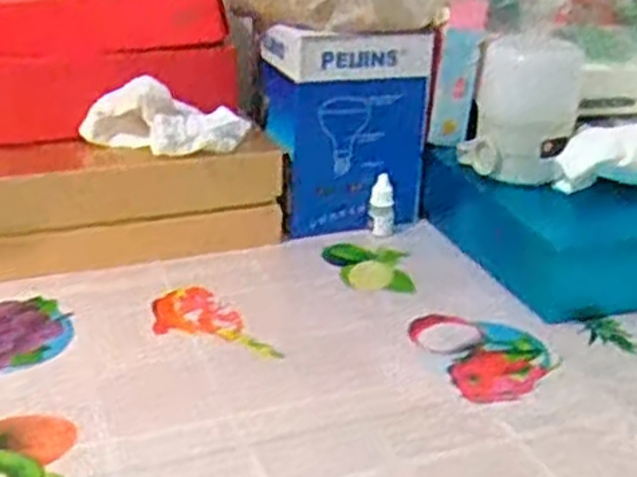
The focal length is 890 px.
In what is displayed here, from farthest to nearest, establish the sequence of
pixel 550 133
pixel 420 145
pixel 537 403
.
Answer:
pixel 420 145
pixel 550 133
pixel 537 403

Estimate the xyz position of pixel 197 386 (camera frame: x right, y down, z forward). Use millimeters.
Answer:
(-75, 91, 549)

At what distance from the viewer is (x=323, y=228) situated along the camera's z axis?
76.3 centimetres

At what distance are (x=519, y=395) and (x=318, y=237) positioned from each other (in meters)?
0.252

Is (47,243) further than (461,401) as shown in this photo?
Yes

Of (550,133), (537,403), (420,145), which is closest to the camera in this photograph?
(537,403)

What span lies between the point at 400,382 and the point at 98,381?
19.0 centimetres

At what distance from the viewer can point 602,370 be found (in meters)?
0.582

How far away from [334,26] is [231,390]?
1.051ft

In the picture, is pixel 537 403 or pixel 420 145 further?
pixel 420 145

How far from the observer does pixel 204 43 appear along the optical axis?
736 millimetres

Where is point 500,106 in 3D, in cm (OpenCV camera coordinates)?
(14.3, -10.3, 69.5)

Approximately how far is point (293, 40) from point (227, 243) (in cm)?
17.1

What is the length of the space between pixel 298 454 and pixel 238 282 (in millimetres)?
212

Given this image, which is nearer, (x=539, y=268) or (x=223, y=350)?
(x=223, y=350)

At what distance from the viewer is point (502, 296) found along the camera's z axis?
682 mm

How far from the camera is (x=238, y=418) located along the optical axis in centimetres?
52.0

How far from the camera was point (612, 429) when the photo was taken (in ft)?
1.724

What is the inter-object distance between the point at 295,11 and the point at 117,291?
266 mm

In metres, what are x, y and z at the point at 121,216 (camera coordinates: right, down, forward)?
(-0.156, -0.018, 0.706)

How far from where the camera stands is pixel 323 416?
52.7cm

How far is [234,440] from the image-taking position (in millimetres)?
501

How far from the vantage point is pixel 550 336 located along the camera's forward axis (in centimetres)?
61.5
